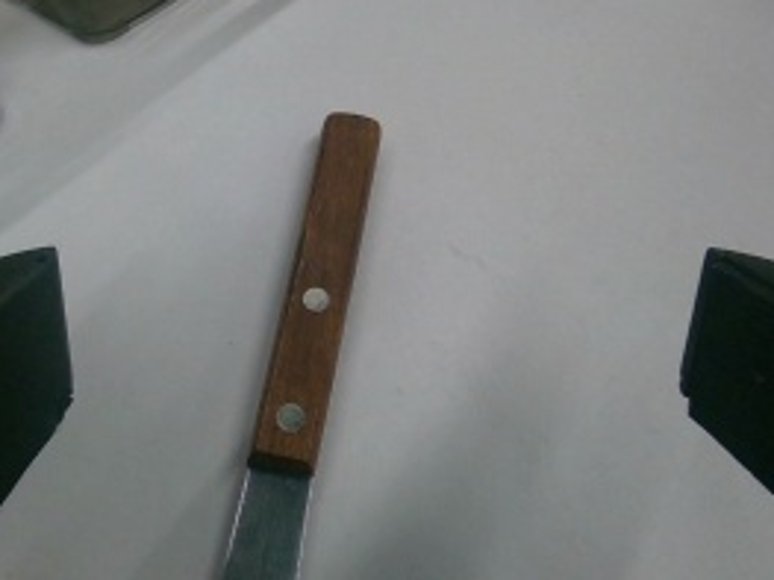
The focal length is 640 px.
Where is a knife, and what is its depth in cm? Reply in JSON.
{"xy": [269, 525], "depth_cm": 11.9}
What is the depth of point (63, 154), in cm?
18.0
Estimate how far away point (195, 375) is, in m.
0.14
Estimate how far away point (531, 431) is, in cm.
13.9
